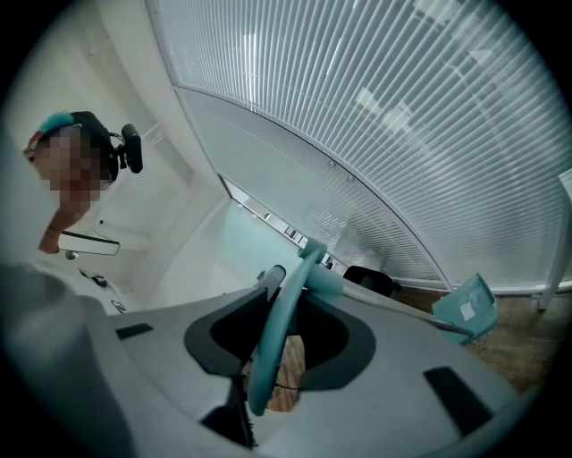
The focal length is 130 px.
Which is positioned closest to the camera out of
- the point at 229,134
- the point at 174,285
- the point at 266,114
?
the point at 266,114

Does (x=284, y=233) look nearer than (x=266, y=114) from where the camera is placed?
No

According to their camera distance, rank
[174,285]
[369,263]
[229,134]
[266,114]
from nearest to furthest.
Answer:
[266,114] < [229,134] < [369,263] < [174,285]

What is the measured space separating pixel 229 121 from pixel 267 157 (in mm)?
331

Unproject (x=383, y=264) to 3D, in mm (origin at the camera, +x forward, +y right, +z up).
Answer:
(932, 781, -323)

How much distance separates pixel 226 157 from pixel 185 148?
102.4 centimetres

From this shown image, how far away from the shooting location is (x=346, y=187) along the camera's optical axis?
590mm

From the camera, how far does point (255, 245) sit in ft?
7.341

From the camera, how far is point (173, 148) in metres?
1.749

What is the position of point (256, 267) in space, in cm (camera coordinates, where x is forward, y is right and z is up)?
(214.5, -50.1, -72.1)

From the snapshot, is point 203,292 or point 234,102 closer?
point 234,102

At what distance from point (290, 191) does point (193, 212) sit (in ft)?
7.228

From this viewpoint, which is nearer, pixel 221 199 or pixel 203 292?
pixel 203 292

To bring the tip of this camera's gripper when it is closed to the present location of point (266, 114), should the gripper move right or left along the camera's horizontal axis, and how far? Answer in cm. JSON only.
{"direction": "left", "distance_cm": 8.3}

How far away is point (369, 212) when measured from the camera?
2.031 feet

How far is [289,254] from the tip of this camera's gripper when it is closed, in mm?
2215

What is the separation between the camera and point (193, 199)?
7.588ft

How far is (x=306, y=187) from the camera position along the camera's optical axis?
795 millimetres

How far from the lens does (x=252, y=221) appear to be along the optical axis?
234.6 cm

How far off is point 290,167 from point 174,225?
2.601 m

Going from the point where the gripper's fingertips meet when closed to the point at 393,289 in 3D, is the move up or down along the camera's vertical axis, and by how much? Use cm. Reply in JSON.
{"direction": "down", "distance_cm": 50.2}

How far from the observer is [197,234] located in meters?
2.151

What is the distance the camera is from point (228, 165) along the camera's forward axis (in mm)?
1228

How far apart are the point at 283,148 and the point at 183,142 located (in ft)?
5.439

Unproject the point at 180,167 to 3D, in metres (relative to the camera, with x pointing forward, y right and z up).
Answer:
(2.131, -2.107, 1.116)

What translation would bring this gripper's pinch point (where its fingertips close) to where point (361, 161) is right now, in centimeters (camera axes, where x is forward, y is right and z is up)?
(33.1, 28.2, 28.6)

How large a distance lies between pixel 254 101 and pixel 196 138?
39.13 inches
